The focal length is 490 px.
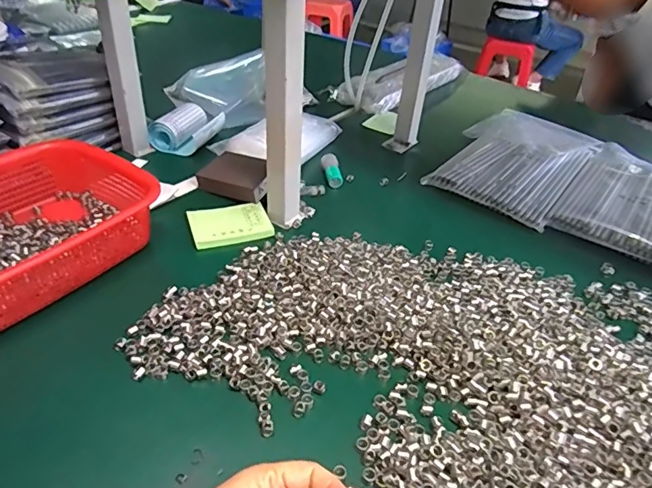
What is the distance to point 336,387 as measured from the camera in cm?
44.2

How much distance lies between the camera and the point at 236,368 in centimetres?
44.1

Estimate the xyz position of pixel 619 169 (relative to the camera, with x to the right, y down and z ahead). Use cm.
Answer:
(48.5, -12.3, 81.1)

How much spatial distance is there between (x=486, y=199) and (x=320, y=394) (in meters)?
0.42

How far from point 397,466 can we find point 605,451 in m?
0.17

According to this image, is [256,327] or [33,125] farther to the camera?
[33,125]

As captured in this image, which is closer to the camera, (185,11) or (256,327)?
(256,327)

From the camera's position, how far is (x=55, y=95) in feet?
2.21

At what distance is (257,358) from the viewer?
1.476 feet

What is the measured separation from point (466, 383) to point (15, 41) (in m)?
0.79

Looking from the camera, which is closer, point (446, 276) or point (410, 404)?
point (410, 404)

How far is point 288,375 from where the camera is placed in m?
0.44

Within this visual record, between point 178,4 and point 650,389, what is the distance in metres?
1.88

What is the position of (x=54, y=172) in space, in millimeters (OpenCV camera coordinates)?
(-345, -90, 630)

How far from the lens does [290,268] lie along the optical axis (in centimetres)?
54.0

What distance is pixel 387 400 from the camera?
424mm

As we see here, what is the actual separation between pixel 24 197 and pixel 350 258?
1.356 feet

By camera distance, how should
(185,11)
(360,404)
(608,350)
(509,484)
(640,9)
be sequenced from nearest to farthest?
1. (509,484)
2. (360,404)
3. (608,350)
4. (640,9)
5. (185,11)

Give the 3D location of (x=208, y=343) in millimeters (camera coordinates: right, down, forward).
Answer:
(-109, 93, 461)

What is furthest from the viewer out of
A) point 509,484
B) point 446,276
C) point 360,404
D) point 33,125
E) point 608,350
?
point 33,125

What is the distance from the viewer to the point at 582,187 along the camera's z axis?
0.75m

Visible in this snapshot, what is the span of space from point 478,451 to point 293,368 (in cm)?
16.7

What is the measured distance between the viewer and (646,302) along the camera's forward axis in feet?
1.83
